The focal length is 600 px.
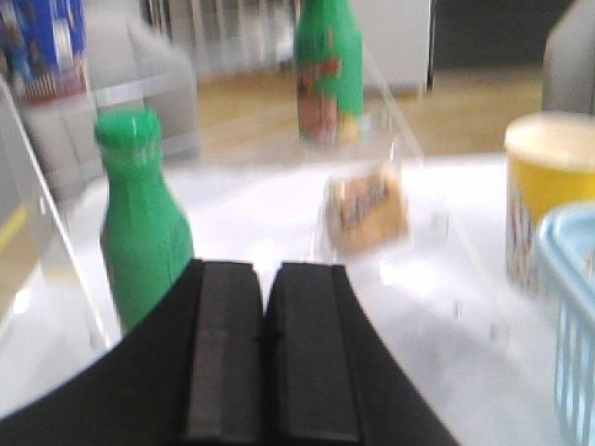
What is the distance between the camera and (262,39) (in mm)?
583

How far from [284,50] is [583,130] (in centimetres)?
33.0

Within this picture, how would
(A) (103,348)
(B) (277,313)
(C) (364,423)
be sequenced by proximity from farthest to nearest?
(A) (103,348), (B) (277,313), (C) (364,423)

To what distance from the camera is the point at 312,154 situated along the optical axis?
59.2 cm

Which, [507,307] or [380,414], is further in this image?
[507,307]

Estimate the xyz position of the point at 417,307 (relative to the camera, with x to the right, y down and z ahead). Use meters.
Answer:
(0.132, 0.093, 0.686)

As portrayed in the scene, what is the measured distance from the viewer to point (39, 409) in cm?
7.2

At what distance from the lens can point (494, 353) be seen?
624mm

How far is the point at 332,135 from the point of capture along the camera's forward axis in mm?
579

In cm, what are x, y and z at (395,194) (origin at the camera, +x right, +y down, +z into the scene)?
(9.1, -2.7, 57.0)

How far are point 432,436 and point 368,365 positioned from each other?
0.014 meters

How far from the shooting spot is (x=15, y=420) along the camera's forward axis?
0.069 metres

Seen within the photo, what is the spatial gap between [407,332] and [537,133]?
257 mm

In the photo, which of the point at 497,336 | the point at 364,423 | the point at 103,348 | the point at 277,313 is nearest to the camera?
the point at 364,423

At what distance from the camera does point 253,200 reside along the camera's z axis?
2.989ft

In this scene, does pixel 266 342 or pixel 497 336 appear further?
pixel 497 336

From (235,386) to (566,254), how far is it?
1.302 feet

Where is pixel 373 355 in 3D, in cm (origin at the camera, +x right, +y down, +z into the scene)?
(1.1, 1.9, 9.0)

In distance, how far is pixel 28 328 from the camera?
0.679m

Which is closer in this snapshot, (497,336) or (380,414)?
(380,414)

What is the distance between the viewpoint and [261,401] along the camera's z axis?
0.267 feet

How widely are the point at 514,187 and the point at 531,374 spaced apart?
0.602 feet
